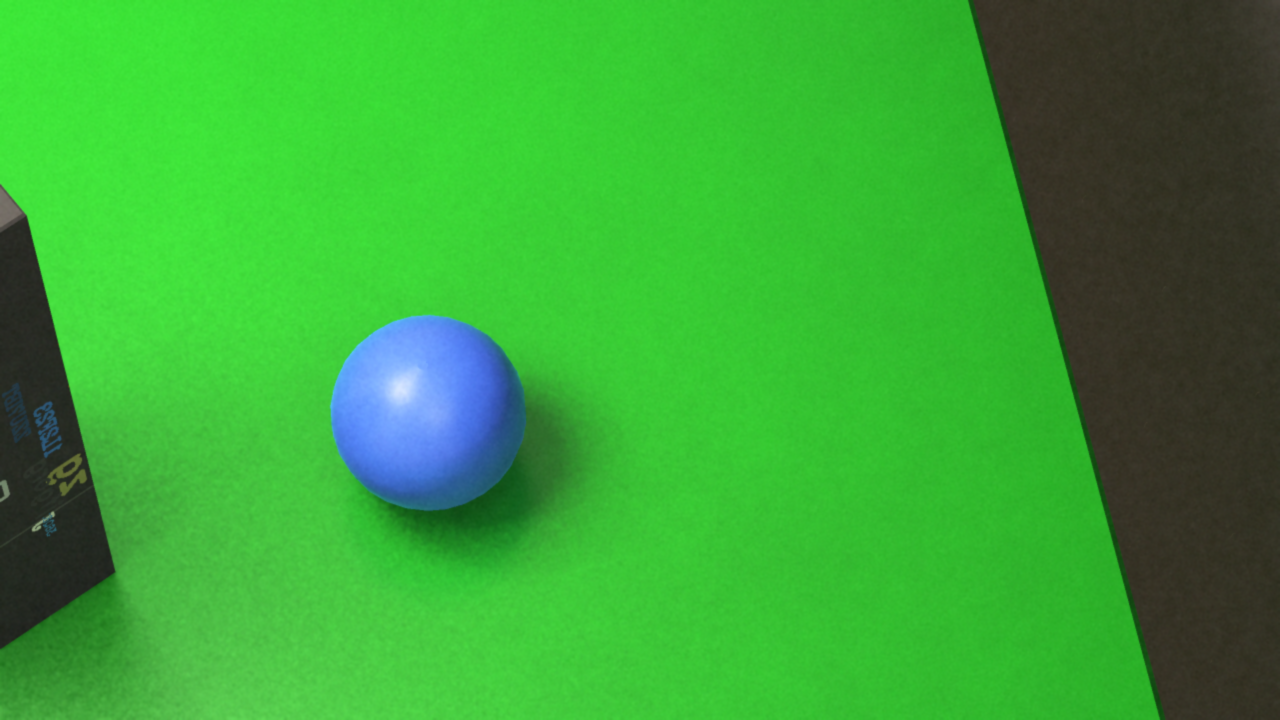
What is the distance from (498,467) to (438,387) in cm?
3.3

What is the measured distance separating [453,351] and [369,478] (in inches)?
1.75

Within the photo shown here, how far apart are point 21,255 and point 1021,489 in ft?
1.078

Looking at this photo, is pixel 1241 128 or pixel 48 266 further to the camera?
pixel 1241 128

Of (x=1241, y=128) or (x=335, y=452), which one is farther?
(x=1241, y=128)

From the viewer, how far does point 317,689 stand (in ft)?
4.804

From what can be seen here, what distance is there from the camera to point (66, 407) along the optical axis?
1394mm

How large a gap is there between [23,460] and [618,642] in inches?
7.32

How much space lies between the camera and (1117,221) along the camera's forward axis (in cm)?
202.6

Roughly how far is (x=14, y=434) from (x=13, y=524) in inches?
1.77

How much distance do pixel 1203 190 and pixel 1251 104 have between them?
0.115 metres

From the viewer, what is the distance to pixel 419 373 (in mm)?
1450

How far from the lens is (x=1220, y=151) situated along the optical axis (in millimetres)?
1790

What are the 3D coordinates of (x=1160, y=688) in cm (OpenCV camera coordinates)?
(21.8, 13.7, 212.3)

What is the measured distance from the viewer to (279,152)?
1.554 m

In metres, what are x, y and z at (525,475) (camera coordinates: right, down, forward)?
(-0.034, 0.034, 1.497)

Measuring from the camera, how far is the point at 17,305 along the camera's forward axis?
4.387 ft

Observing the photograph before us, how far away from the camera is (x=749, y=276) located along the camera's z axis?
5.015 ft

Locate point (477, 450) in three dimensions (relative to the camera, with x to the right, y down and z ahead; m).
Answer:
(-0.047, 0.026, 1.454)

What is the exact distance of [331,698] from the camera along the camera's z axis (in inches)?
57.59

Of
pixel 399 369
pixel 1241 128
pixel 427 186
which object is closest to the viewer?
pixel 399 369

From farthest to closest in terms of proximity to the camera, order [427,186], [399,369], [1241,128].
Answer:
[1241,128], [427,186], [399,369]
